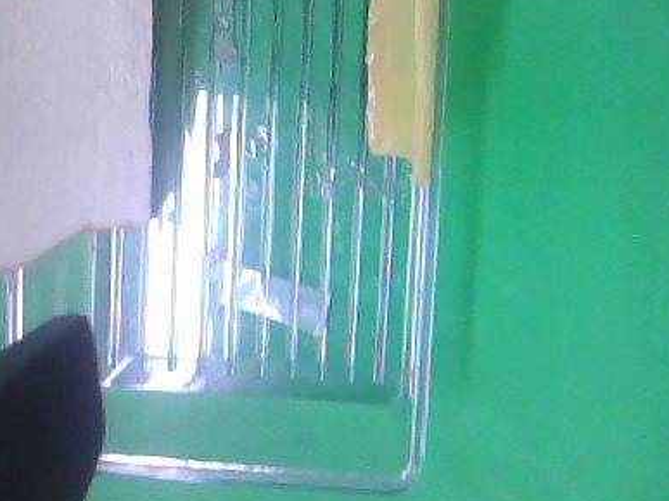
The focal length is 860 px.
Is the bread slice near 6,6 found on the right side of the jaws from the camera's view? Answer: No.
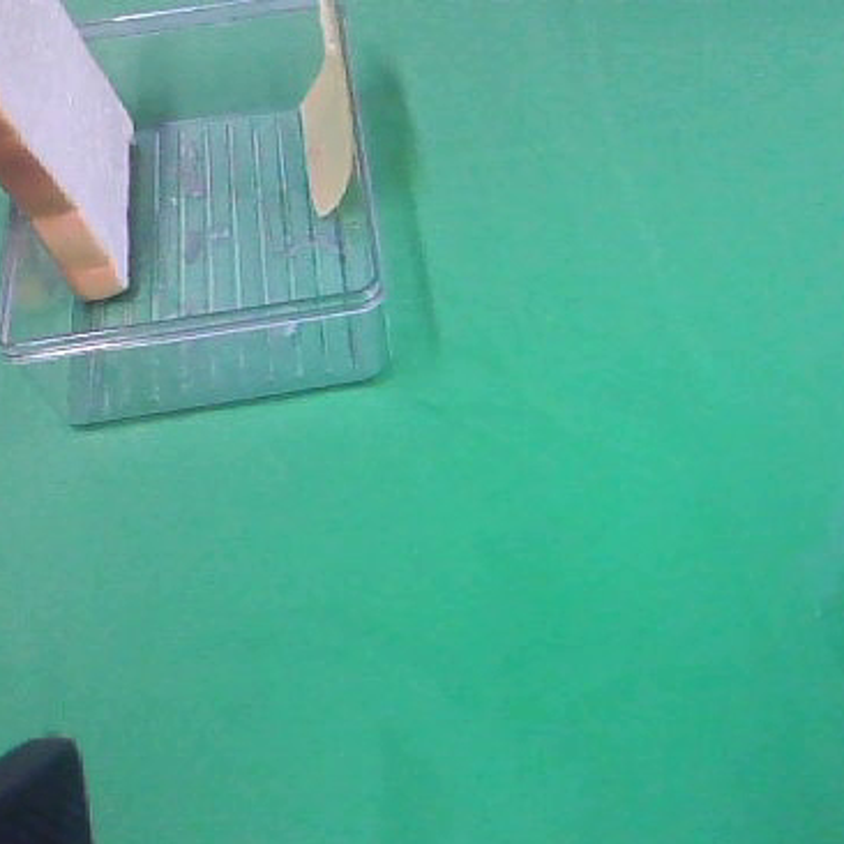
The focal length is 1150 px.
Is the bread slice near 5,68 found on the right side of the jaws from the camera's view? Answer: No.
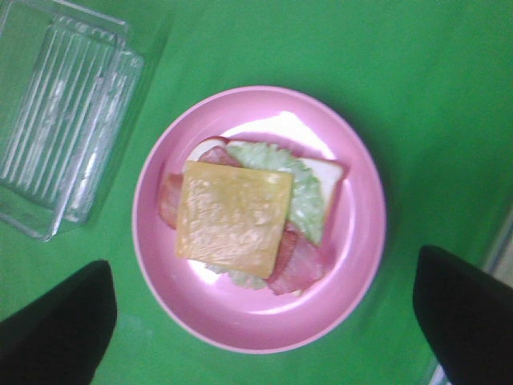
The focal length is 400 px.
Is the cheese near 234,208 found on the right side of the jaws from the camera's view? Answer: No.
